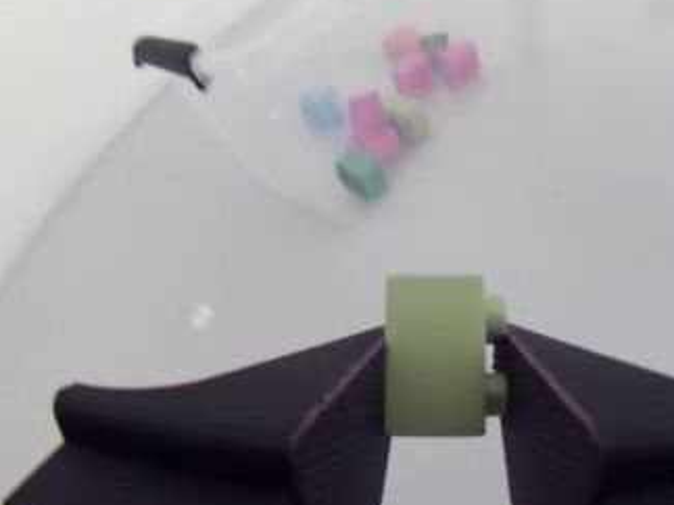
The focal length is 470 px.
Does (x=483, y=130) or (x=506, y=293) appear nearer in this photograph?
(x=506, y=293)

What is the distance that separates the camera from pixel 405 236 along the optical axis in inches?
13.26

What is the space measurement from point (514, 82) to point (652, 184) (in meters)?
0.167

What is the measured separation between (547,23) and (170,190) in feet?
1.453

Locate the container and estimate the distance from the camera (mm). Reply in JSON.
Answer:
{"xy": [268, 99], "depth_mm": 244}

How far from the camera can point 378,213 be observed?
0.358 m

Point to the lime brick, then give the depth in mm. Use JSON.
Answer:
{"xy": [432, 353], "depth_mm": 93}

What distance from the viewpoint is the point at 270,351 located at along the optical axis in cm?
32.8

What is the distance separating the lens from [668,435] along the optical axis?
3.5cm

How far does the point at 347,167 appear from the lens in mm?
330

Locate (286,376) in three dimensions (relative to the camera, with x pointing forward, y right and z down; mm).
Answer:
(68, -8, 18)

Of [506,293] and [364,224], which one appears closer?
[506,293]

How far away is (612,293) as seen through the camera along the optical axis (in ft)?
0.822

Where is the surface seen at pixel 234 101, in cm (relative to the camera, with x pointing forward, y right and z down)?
(26.2, -6.2, -8.5)

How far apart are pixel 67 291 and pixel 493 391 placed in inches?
20.10

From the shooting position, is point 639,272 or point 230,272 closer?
point 639,272

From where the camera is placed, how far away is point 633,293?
245 mm

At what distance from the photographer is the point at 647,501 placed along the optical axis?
0.112 ft

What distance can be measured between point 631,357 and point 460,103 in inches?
10.26
